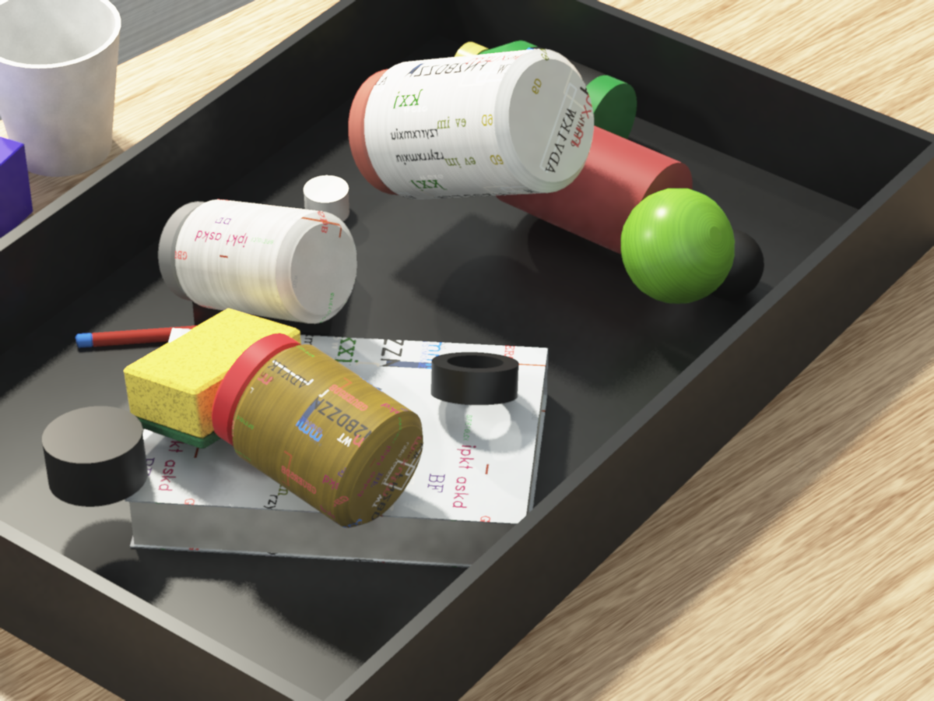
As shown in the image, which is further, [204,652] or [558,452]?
[558,452]

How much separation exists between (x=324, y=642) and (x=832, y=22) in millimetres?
680

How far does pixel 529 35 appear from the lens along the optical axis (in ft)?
6.694

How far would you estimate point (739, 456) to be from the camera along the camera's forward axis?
5.783ft

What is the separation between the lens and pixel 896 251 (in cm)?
186.6

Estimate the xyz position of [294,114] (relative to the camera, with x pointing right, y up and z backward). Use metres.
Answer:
(-0.112, 0.153, -1.993)

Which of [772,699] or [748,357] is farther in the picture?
[748,357]

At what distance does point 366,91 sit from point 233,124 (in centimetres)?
11.7

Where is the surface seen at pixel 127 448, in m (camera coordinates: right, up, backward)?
(-0.185, -0.053, -1.668)

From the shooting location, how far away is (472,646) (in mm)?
1606

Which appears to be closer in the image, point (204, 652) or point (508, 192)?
point (204, 652)

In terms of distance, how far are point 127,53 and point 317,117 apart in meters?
0.413

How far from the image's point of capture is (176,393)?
66.04 inches

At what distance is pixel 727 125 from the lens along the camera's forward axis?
1969mm

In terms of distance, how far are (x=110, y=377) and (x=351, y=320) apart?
0.150m

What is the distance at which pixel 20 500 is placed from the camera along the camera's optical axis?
5.702 feet

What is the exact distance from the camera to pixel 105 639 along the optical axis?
1.599 meters
